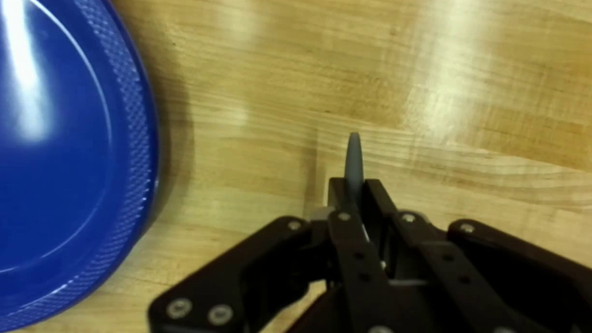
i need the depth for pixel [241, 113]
Estimated at 192 mm.
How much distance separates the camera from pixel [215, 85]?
It's 187 mm away.
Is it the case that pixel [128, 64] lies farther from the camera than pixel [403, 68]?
Nope.
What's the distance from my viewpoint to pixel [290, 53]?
Its depth is about 186 mm.
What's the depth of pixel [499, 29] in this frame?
I'd estimate 191 mm.
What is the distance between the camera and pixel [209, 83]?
187 mm.
